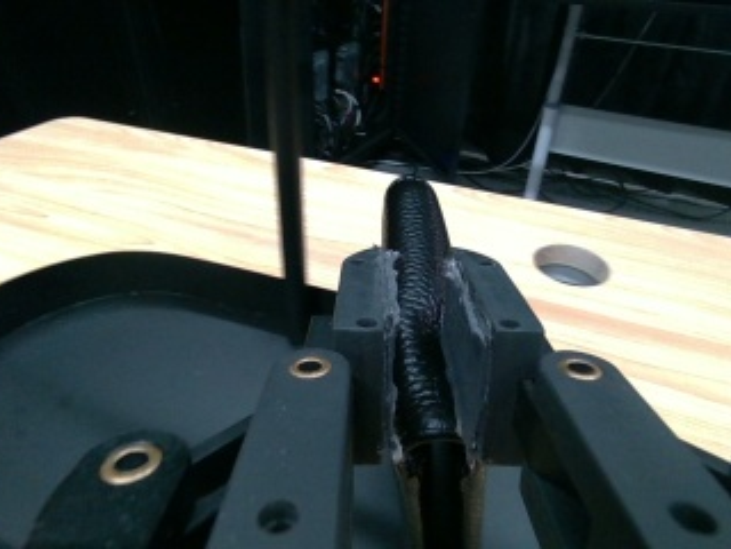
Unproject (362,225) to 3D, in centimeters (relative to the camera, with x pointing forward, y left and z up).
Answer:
(37.0, 0.2, 3.7)

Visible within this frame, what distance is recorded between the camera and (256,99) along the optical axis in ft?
4.236

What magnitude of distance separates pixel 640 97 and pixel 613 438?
6.080 ft

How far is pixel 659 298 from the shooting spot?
0.302 metres

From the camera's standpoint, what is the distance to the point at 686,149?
1.350 m

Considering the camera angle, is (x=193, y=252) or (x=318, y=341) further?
(x=193, y=252)

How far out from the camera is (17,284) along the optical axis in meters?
0.259

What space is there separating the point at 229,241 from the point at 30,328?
0.421 feet

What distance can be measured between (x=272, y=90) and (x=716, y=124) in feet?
5.944

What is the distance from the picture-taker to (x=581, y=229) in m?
0.369

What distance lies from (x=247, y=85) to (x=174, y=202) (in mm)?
987

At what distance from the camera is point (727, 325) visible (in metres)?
0.282

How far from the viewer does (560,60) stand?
1351mm

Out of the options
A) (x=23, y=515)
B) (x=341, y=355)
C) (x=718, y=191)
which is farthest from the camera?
(x=718, y=191)

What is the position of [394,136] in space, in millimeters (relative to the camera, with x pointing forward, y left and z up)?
(1920, -112, 535)

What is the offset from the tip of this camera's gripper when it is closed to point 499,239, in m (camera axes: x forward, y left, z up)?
(0.246, -0.086, 0.032)

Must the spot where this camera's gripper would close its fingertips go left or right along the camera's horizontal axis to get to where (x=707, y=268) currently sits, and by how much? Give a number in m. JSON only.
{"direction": "right", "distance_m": 0.221}

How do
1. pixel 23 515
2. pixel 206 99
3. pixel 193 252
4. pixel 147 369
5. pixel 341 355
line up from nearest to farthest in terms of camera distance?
pixel 341 355 < pixel 23 515 < pixel 147 369 < pixel 193 252 < pixel 206 99

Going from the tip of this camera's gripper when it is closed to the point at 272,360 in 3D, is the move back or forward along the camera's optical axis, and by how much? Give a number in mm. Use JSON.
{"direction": "forward", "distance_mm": 140}

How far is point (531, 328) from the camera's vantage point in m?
0.073

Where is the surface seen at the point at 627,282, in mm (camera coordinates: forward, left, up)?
(316, -169, -5)

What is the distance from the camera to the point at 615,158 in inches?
56.78

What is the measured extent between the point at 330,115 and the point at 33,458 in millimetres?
1667

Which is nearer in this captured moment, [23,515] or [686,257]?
[23,515]

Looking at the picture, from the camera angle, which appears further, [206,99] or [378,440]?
[206,99]

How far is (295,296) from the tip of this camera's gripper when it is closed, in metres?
0.137

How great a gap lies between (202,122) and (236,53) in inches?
9.31
